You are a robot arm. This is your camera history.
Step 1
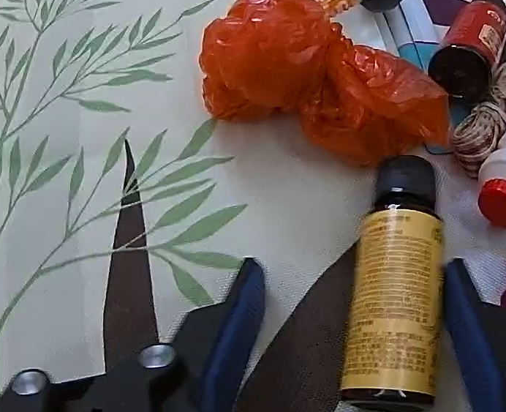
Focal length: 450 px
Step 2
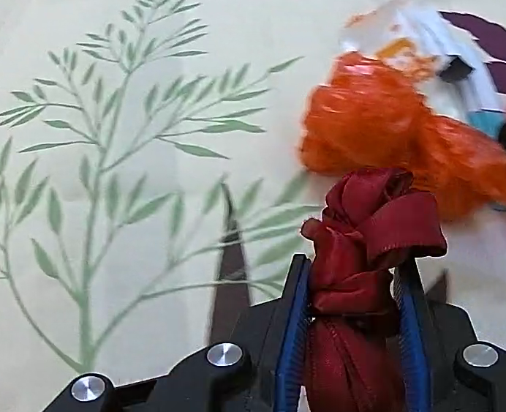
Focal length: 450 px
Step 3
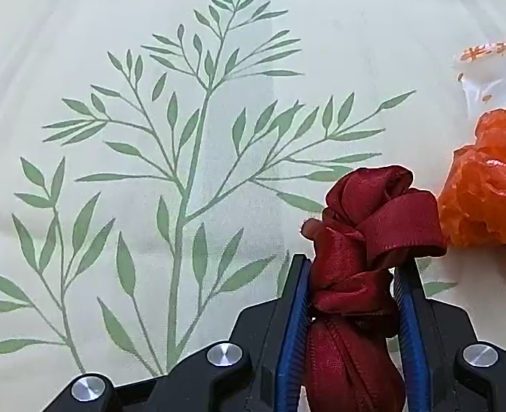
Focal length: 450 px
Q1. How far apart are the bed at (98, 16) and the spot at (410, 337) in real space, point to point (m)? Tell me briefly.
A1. Just about 0.266 meters.

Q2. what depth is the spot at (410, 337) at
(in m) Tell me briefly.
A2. Roughly 0.085 meters from the viewpoint.

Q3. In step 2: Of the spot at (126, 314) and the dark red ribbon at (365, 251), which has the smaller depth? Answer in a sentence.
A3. The dark red ribbon at (365, 251) is in front.

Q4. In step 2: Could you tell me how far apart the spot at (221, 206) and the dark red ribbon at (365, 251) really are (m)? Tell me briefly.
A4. Roughly 0.082 meters.

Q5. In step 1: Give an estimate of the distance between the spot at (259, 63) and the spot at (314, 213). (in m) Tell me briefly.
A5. Best guess: 0.049 meters.

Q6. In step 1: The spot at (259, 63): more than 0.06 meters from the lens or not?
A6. Yes

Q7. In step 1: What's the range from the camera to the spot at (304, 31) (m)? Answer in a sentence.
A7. It's 0.121 meters away.

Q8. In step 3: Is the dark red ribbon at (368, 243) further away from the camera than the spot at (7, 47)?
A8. No

